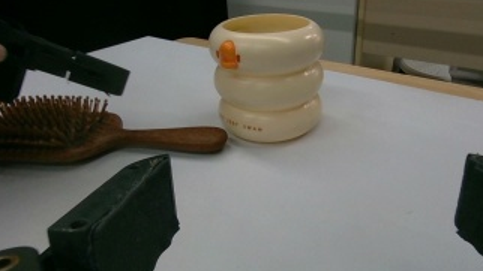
Does a tool sliding straight from the handle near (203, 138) to the hairbrush move toward the image's left edge? Answer in JSON.

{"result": "yes"}

Passing an item from the spot of the cup to the spot of the hairbrush, which image direction does it move: left or right? Answer in JSON.

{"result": "left"}

